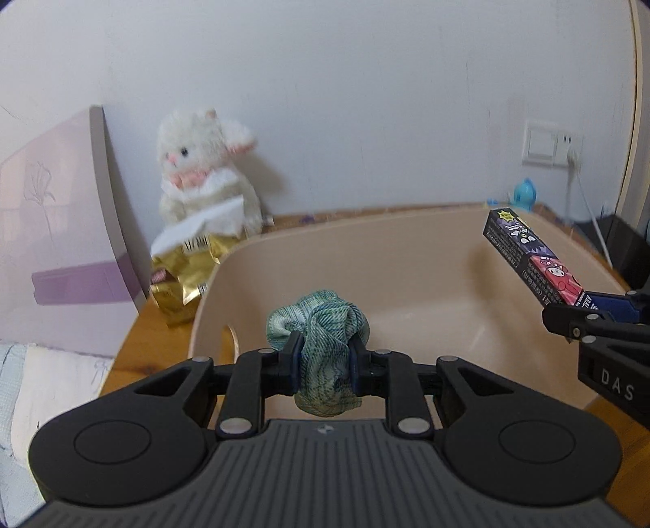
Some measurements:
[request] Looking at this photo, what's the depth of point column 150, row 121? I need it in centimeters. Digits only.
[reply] 42
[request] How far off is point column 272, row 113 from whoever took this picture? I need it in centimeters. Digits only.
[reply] 44
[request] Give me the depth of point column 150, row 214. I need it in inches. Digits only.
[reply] 21
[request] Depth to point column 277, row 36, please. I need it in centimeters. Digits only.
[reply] 36
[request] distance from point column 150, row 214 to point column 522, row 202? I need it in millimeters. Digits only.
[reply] 703
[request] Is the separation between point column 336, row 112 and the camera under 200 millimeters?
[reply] No.
